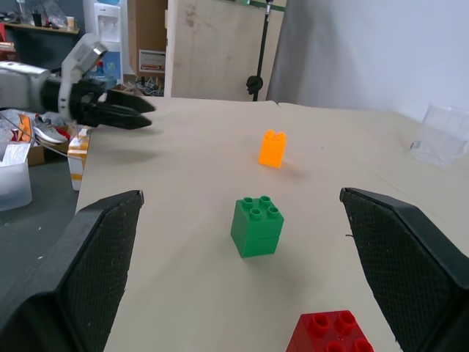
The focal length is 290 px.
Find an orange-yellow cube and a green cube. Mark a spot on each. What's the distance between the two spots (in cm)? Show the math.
Orange-yellow cube: pixel (274, 143), depth ≈ 38.7 cm
Green cube: pixel (258, 221), depth ≈ 22.5 cm
Gap in the image plane ≈ 8.7 cm
Depth gap = 38.7 - 22.5 = 16.2 cm
Total distance = sqrt(gap in the image plane^2 + depth gap^2) = sqrt(8.7^2 + 16.2^2) = 18.4 cm
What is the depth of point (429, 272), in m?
0.061
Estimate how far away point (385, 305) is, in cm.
7.6
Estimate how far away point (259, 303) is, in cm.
20.2
